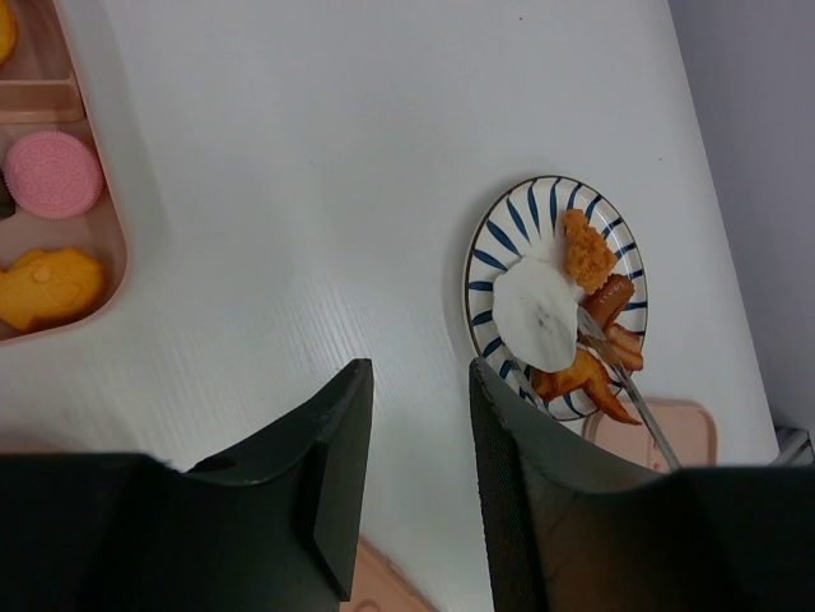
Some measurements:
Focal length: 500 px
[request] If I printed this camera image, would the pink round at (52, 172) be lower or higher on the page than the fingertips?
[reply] In the camera image, the pink round at (52, 172) appears higher than the fingertips.
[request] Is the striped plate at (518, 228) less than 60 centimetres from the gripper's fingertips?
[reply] yes
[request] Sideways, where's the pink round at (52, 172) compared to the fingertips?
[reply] 7.2 inches left to line up with the pink round at (52, 172).
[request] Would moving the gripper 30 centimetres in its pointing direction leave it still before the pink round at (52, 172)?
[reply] no
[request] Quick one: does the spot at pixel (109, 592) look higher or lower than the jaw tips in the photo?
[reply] In the photo, the spot at pixel (109, 592) appears lower than the jaw tips.
